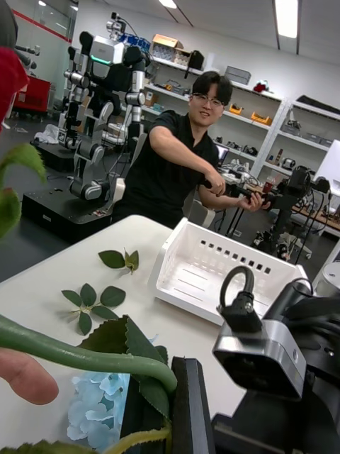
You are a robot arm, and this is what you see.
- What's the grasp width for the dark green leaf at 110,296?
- 4.6 centimetres
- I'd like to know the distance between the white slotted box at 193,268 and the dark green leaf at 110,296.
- 29.1 centimetres
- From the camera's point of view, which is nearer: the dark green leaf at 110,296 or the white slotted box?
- the dark green leaf
